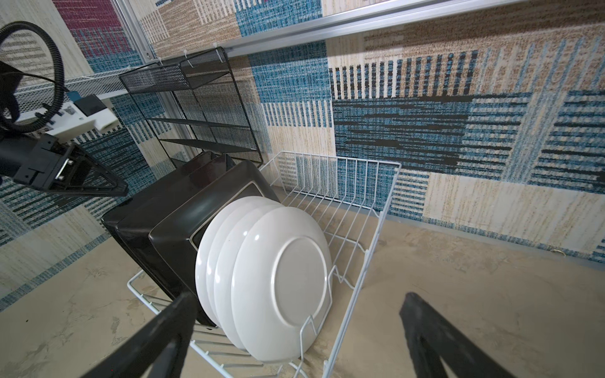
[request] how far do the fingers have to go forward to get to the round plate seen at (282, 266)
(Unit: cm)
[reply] 14.5 cm
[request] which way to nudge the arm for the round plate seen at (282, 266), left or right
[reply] Left
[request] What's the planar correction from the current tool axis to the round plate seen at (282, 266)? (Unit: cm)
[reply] 2.0 cm left, 12.7 cm down
